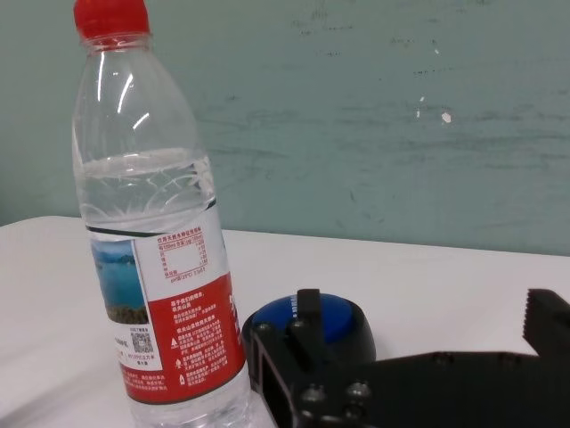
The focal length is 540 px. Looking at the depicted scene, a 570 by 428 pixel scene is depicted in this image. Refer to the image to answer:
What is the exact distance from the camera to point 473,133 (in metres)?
0.478

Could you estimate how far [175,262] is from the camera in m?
0.248

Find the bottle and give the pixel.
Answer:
(157, 241)

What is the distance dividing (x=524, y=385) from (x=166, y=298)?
17.4 cm

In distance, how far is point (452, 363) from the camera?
0.387 ft

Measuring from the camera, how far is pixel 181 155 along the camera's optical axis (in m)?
0.250

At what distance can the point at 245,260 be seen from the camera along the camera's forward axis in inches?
22.18

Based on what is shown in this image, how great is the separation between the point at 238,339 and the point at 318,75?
1.125 ft

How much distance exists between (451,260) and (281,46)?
27.7 cm

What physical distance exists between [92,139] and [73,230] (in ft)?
2.017

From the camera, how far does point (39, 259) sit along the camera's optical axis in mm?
682

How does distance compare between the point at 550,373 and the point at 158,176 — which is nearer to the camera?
the point at 550,373

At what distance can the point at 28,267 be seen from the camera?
2.129 ft

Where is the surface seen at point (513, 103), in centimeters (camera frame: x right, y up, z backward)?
(18.3, 9.8, -45.2)

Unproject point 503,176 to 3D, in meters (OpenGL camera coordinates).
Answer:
(0.184, 0.040, -0.474)

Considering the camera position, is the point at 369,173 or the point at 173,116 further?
the point at 369,173

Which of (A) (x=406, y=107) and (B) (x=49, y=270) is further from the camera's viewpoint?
(B) (x=49, y=270)

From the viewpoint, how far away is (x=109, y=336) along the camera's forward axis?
0.432m
